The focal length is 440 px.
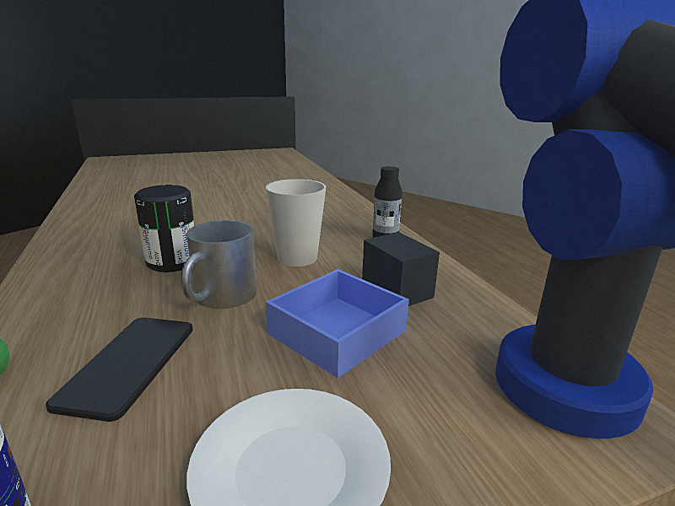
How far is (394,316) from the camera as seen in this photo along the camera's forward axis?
0.477 metres

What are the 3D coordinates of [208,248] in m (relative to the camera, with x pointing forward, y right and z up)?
(0.510, -0.148, 0.005)

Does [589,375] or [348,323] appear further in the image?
[348,323]

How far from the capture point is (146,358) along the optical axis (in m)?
0.437

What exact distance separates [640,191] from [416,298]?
304mm

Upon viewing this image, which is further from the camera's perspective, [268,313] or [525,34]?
[268,313]

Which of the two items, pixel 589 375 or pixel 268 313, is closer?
pixel 589 375

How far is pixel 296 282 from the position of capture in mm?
611

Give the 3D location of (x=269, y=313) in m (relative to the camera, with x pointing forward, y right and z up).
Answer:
(0.480, -0.074, -0.065)

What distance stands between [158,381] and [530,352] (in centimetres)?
35.2

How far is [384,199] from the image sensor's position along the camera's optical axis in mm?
725

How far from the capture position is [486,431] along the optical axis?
371 millimetres

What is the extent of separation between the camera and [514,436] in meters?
0.366

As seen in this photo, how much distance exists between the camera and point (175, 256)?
622mm

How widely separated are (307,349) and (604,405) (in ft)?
0.864

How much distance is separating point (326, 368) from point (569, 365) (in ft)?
0.710

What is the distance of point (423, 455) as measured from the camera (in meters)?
0.347
